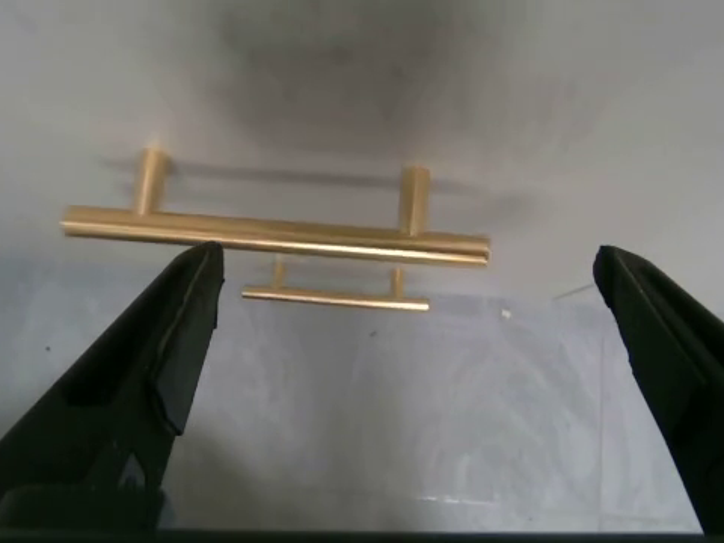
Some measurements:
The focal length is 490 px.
point (299, 456) camera depth (millimetres): 578
farther object (point (198, 227) | point (622, 392)): point (622, 392)
farther item, point (521, 522) vs point (329, 157): point (521, 522)
estimated 3D distance, point (299, 456) to point (329, 157) (millimetres): 477
farther one between point (270, 444) and point (364, 141): point (270, 444)
point (364, 141) ↔ point (622, 392) distance (millimetres): 547
